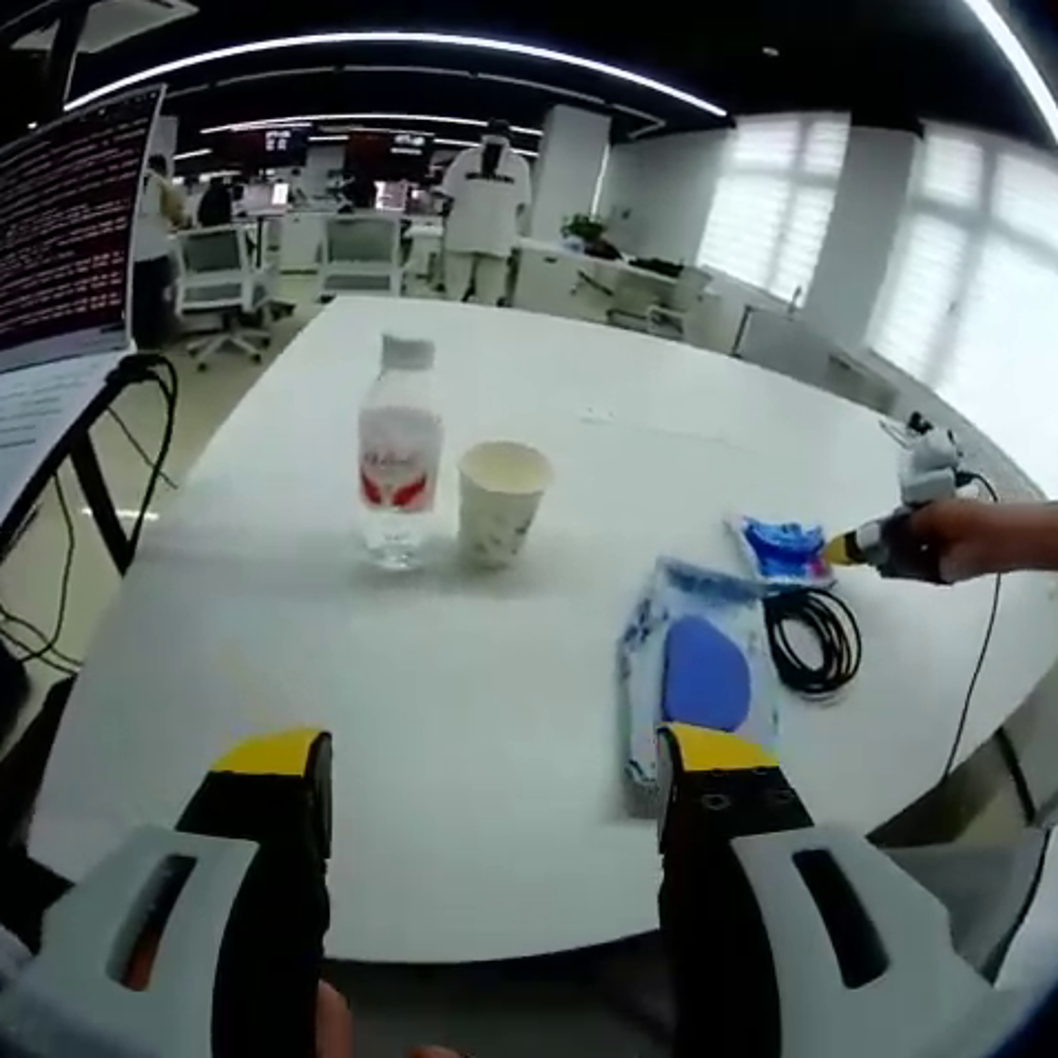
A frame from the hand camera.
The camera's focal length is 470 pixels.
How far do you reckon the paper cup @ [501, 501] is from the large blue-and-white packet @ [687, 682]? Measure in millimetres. approx 185 millimetres
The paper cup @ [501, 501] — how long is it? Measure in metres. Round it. 0.10 metres.
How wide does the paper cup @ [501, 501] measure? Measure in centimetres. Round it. It measures about 6 centimetres.
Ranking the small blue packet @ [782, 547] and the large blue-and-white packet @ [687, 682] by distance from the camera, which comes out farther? The farther one is the small blue packet.
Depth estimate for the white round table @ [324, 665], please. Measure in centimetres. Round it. Close to 28 centimetres.
